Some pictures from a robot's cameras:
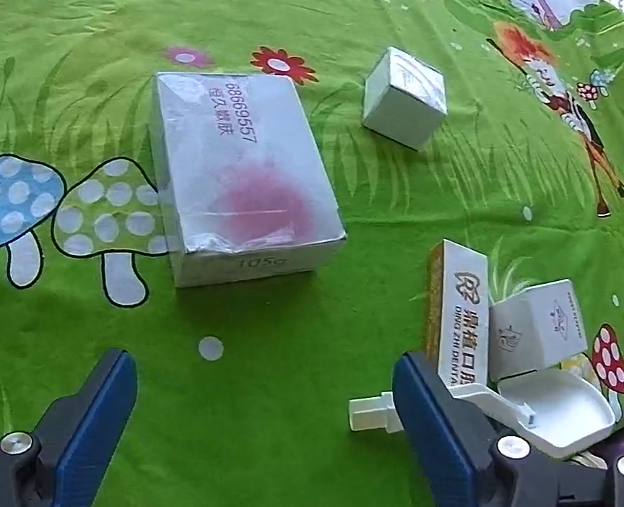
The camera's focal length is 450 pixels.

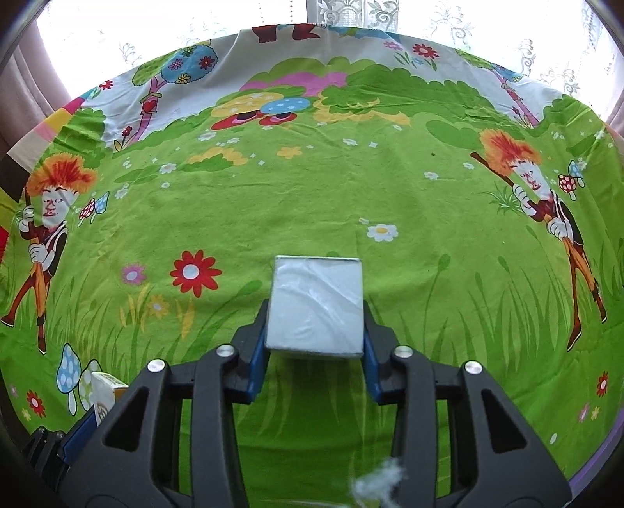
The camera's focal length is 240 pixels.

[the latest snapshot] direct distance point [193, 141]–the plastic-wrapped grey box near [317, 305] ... 22 cm
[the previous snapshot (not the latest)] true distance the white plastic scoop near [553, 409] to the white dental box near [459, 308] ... 7 cm
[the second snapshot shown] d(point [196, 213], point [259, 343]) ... 12 cm
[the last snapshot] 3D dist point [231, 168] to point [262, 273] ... 10 cm
